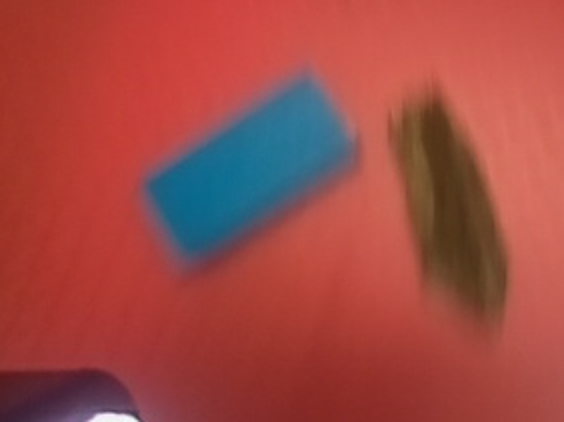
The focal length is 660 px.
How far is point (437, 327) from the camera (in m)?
0.192
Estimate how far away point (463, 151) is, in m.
0.197
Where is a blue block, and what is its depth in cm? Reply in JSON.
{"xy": [255, 169], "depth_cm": 19.3}
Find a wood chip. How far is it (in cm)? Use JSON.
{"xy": [451, 203], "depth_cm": 19.5}
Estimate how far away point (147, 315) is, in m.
0.195
